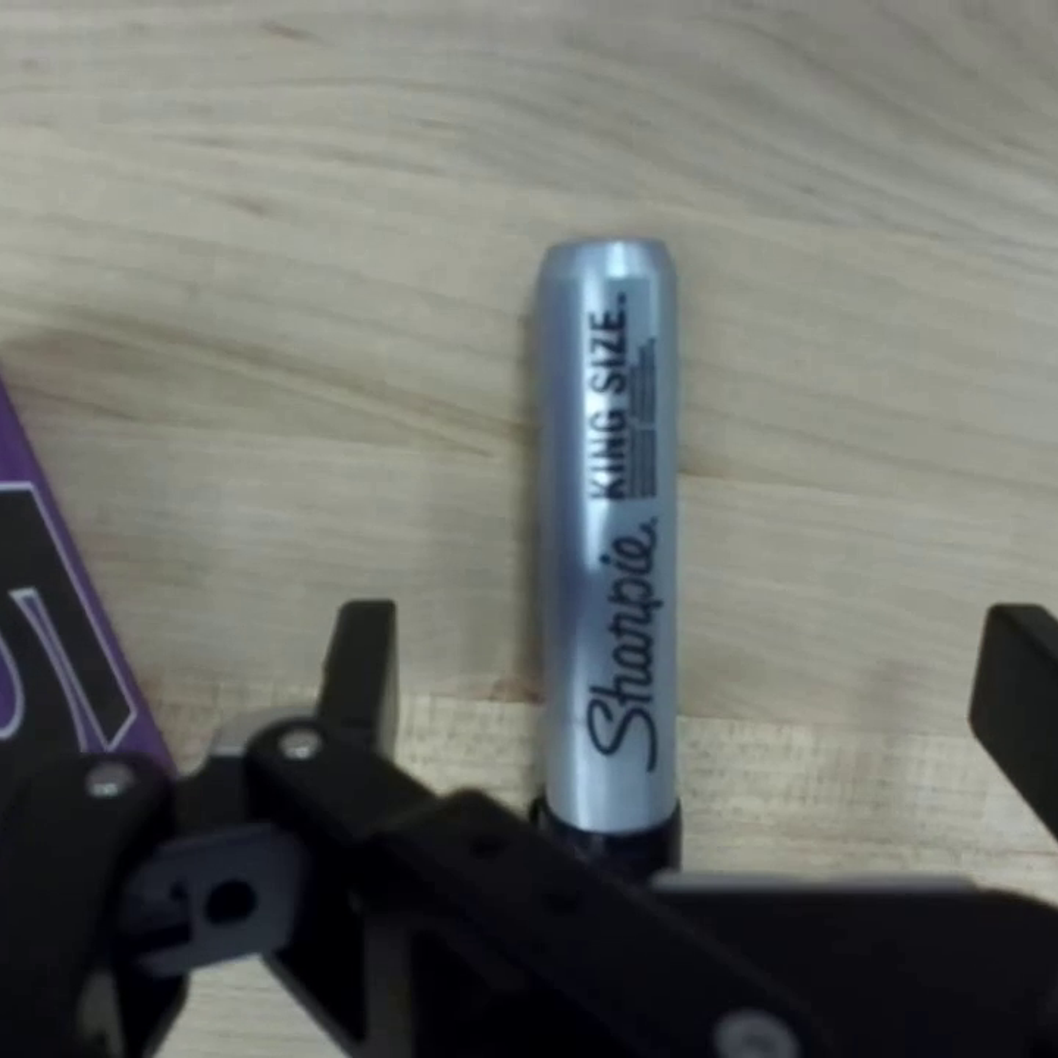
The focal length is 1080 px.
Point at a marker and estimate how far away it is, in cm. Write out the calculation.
Pixel: (612, 515)
Endpoints: (537, 559), (676, 559)
Size in pixels = 676 - 537 = 139 px
Physical size: about 2.2 cm
Distance = focal length * physical size / size in pixels = 1080 * 2.2 / 139 = 17.1 cm
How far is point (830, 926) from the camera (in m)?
0.09
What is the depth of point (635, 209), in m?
0.17
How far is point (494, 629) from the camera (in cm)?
18.3
